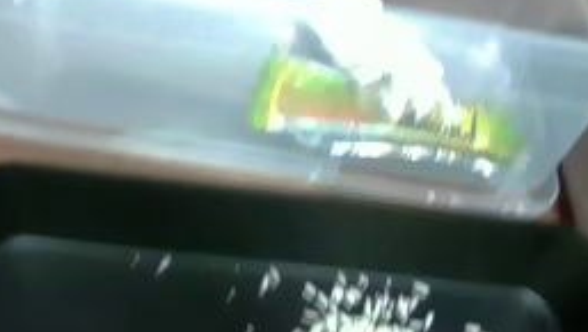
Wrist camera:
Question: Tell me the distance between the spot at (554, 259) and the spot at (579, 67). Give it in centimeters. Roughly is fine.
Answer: My estimate is 8 cm.

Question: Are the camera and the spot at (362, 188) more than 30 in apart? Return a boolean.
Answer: False

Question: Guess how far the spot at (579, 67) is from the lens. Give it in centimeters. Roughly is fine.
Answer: Around 30 cm.

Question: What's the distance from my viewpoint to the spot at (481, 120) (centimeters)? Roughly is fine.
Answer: Depth: 34 cm.

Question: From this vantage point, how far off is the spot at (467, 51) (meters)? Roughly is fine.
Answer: Its depth is about 0.30 m.

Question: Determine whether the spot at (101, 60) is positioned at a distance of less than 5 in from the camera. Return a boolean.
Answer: False

